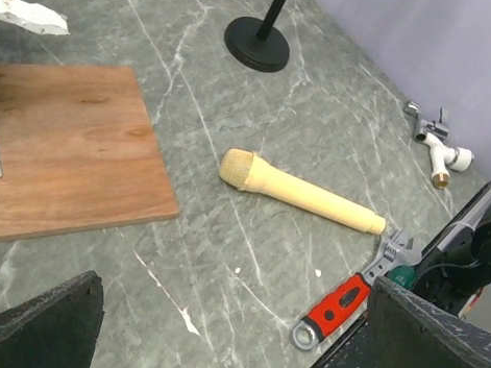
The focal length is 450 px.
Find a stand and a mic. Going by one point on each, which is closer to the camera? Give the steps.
Stand: at (255, 42), depth ≈ 70.5 cm
Mic: at (249, 174), depth ≈ 53.6 cm
Comparison: 53.6 < 70.5
Closer: mic
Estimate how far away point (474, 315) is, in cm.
62.2
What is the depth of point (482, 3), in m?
0.71
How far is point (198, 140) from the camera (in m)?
0.59
